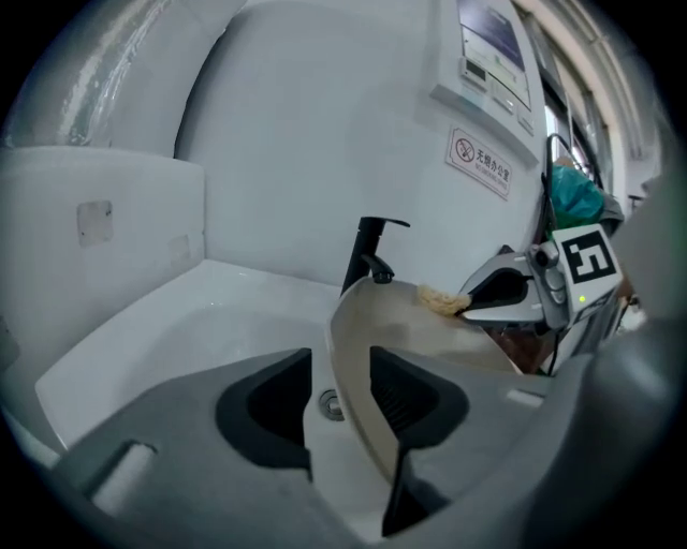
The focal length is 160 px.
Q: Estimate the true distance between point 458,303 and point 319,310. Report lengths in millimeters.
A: 236
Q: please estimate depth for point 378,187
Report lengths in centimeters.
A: 33.0
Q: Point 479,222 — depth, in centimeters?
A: 36.3
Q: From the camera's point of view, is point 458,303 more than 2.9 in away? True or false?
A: true
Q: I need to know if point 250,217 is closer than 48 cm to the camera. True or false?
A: true
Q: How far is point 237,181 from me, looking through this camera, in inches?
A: 11.9
